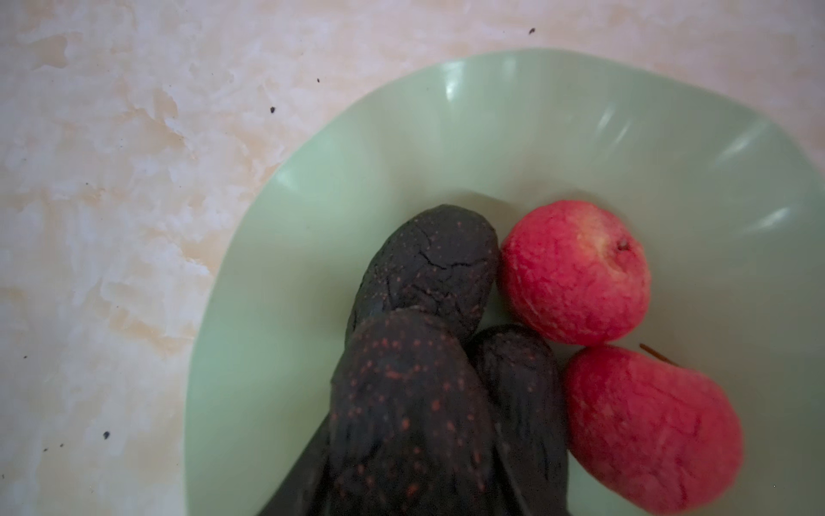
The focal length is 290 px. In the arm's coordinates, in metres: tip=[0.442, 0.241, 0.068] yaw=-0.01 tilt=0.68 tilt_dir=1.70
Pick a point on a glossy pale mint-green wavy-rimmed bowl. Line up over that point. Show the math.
Glossy pale mint-green wavy-rimmed bowl: pixel (502, 133)
Going straight down, the gripper lands at: (406, 422)
Error right in the image ≈ 0.039 m
Error up in the image ≈ 0.100 m
Image right, in the arm's axes = (cos(yaw), sin(yaw)) = (cos(-0.01), sin(-0.01)) = (1.000, -0.010)
Image up, in the arm's axes = (-sin(yaw), cos(yaw)) = (0.010, 1.000)
Move = error right × image right + error up × image up = 0.039 × (1.000, -0.010) + 0.100 × (0.010, 1.000) = (0.040, 0.100) m
Target = tip + move = (0.442, 0.241) + (0.040, 0.100) = (0.482, 0.341) m
Distance to move = √(0.040² + 0.100²) = 0.108 m
Already lined up (within 0.02 m)? 0.108 ≥ 0.02, so no
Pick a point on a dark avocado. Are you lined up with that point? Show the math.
Dark avocado: pixel (431, 269)
Going straight down, the gripper lands at: (406, 422)
Error right in the image ≈ 0.009 m
Error up in the image ≈ 0.048 m
Image right, in the arm's axes = (cos(yaw), sin(yaw)) = (cos(-0.01), sin(-0.01)) = (1.000, -0.010)
Image up, in the arm's axes = (-sin(yaw), cos(yaw)) = (0.010, 1.000)
Move = error right × image right + error up × image up = 0.009 × (1.000, -0.010) + 0.048 × (0.010, 1.000) = (0.009, 0.048) m
Target = tip + move = (0.442, 0.241) + (0.009, 0.048) = (0.451, 0.289) m
Distance to move = √(0.009² + 0.048²) = 0.049 m
Lined up (within 0.02 m)? 0.049 ≥ 0.02, so no
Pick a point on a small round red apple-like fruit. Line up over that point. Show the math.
Small round red apple-like fruit: pixel (574, 274)
Going straight down, the gripper lands at: (406, 422)
Error right in the image ≈ 0.060 m
Error up in the image ≈ 0.046 m
Image right, in the arm's axes = (cos(yaw), sin(yaw)) = (cos(-0.01), sin(-0.01)) = (1.000, -0.010)
Image up, in the arm's axes = (-sin(yaw), cos(yaw)) = (0.010, 1.000)
Move = error right × image right + error up × image up = 0.060 × (1.000, -0.010) + 0.046 × (0.010, 1.000) = (0.060, 0.045) m
Target = tip + move = (0.442, 0.241) + (0.060, 0.045) = (0.502, 0.286) m
Distance to move = √(0.060² + 0.045²) = 0.075 m
Already lined up (within 0.02 m)? 0.075 ≥ 0.02, so no
